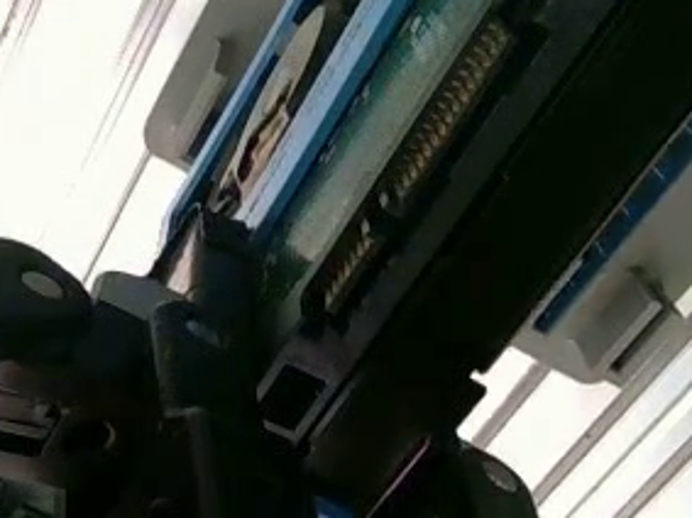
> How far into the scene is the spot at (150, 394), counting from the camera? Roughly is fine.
4 in
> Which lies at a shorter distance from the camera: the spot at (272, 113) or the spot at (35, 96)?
The spot at (272, 113)
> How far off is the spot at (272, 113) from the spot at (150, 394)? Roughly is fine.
4 in
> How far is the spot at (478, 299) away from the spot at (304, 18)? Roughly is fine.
5 in
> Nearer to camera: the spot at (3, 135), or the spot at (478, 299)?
The spot at (478, 299)
